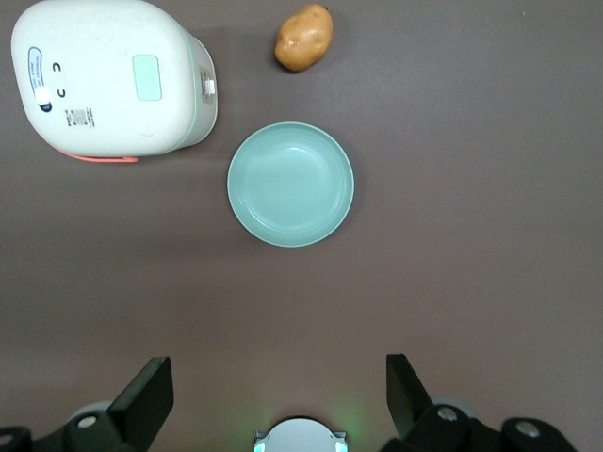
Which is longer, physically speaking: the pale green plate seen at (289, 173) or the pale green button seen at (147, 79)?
pale green plate
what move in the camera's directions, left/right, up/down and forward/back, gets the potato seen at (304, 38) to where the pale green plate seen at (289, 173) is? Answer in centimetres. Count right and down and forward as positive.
[-2.4, 16.8, 9.9]
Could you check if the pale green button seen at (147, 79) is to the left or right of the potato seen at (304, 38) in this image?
left
